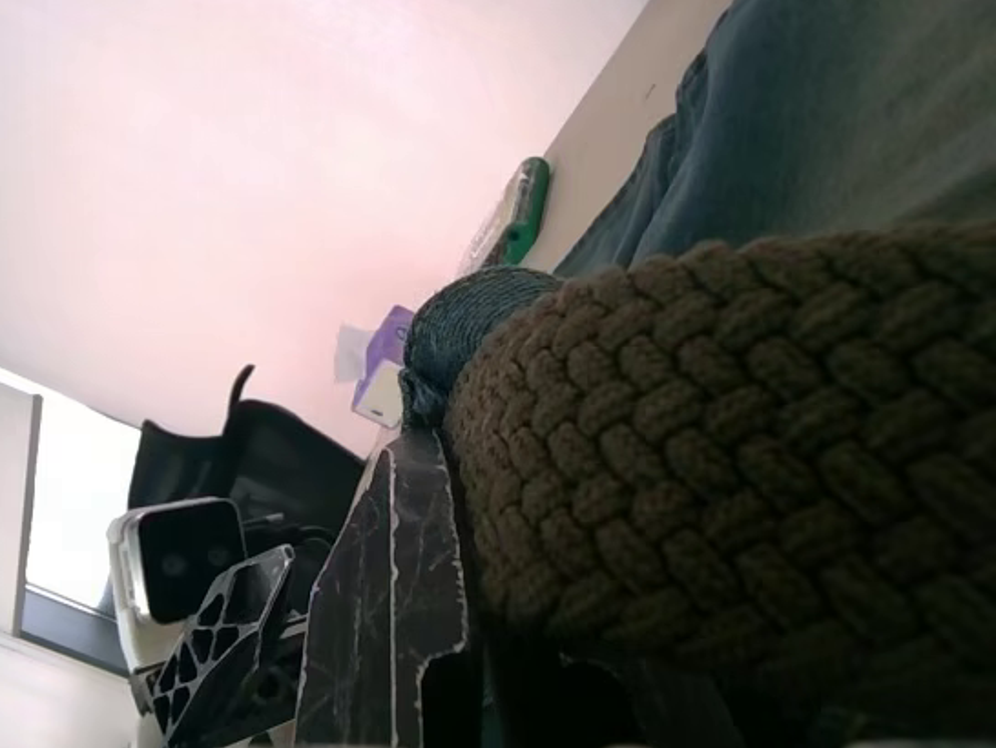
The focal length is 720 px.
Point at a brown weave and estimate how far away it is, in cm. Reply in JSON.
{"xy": [726, 453], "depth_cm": 5.6}
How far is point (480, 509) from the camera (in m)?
0.07
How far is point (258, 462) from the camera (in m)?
1.21
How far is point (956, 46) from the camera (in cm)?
19.9
